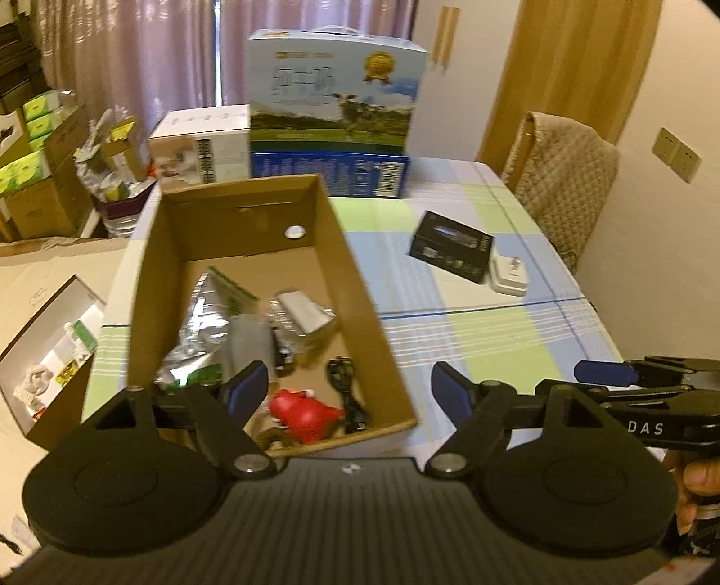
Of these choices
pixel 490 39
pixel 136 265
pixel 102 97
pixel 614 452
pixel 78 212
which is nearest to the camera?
pixel 614 452

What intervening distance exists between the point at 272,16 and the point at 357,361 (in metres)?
1.42

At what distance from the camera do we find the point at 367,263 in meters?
0.50

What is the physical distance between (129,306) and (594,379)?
536 millimetres

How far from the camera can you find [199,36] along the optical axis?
3.373 feet

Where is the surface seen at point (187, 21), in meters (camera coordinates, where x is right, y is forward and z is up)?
(-0.699, 0.976, 1.128)

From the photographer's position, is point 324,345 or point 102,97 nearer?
point 324,345

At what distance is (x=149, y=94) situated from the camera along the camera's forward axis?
46.88 inches

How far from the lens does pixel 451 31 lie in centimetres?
80.4

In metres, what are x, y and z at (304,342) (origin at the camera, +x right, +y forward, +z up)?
(-0.049, 0.349, -0.060)

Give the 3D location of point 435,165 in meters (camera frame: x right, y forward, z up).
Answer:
(0.202, 0.751, 0.284)

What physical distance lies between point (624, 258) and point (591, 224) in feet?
0.55

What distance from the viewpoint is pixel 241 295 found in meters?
0.41

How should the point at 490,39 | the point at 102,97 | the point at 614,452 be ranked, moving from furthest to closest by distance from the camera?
the point at 102,97 > the point at 490,39 > the point at 614,452

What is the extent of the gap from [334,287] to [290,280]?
8.0 cm

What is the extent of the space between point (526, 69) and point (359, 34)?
0.46 m

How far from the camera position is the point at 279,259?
0.48 m

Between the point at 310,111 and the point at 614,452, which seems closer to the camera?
the point at 614,452

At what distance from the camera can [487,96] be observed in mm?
708

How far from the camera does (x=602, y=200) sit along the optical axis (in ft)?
2.73

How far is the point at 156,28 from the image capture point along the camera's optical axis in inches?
37.51

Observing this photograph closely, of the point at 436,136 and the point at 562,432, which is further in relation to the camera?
the point at 436,136

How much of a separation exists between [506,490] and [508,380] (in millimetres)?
396
